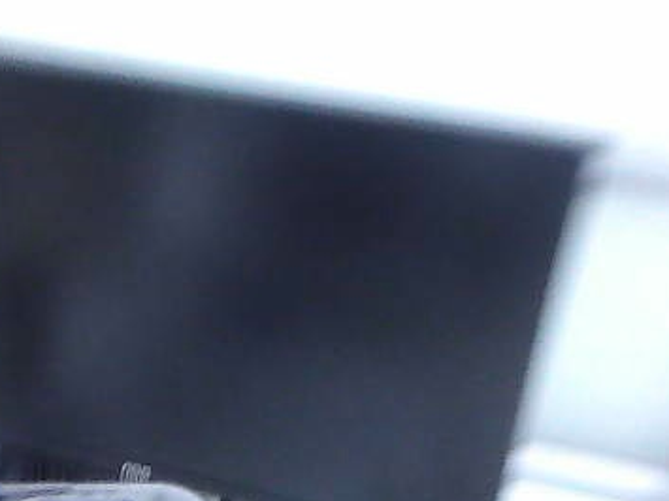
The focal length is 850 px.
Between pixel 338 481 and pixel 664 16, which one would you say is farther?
pixel 338 481

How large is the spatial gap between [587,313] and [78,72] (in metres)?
0.42

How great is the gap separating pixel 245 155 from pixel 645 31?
0.867ft

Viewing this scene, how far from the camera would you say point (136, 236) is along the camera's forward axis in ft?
1.83

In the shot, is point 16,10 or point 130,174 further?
point 16,10

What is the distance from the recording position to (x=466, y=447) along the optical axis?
0.58 metres

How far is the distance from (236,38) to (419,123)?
0.613ft

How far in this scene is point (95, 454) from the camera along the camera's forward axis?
2.176 ft

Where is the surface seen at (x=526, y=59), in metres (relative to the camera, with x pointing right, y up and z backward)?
(0.126, 0.126, -0.578)

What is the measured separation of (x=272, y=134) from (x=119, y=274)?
0.16 m

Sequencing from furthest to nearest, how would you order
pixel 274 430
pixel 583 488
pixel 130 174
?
1. pixel 583 488
2. pixel 274 430
3. pixel 130 174

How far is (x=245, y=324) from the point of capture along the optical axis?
572 mm

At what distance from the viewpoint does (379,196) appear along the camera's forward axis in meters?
0.51

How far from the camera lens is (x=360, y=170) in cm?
50.2

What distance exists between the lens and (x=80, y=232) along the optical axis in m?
0.57

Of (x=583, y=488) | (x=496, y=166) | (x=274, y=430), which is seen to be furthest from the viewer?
(x=583, y=488)

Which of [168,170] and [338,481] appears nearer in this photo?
[168,170]

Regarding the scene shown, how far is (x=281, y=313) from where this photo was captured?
0.56 metres

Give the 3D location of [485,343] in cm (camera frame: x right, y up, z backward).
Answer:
(9.3, -5.8, -53.7)

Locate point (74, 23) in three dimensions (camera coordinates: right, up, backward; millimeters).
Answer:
(-191, 167, -624)

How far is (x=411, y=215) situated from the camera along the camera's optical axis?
1.668 feet

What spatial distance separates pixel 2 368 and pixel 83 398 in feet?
0.22

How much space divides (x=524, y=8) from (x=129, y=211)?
0.29 meters
